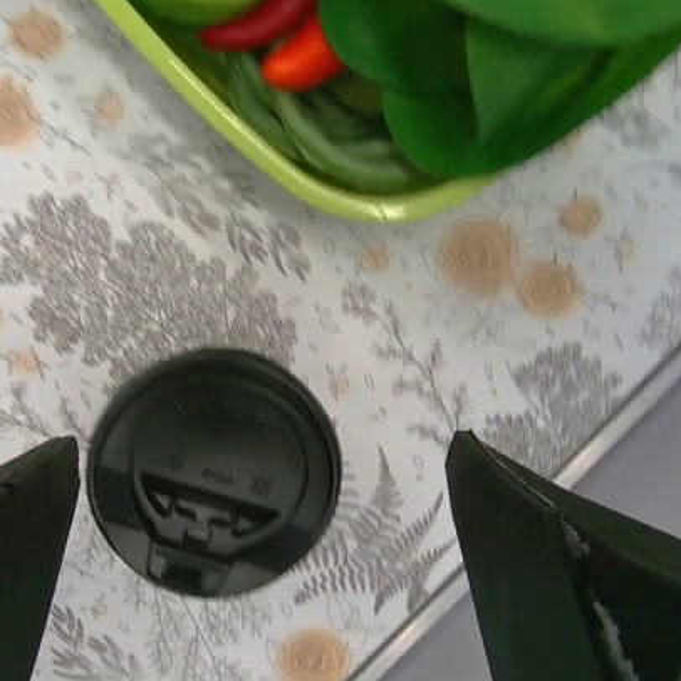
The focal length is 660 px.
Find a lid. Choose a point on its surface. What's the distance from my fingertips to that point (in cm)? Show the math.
Where the fingertips would meet: at (262, 452), depth ≈ 14.9 cm
Lid: at (213, 453), depth ≈ 22.1 cm
Ahead = object depth - fingertip depth = 22.1 - 14.9 = 7.2 cm
Right of the fingertips ≈ -1.7 cm
Down from the fingertips ≈ 1.0 cm
Straight-line distance = sqrt(ahead^2 + right^2 + down^2) = sqrt(7.2^2 + (-1.7)^2 + 1.0^2) = 7.5 cm
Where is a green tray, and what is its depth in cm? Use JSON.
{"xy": [188, 79], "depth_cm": 23.3}
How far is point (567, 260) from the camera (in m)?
0.33
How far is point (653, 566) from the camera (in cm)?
7.7
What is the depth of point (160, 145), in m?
0.31
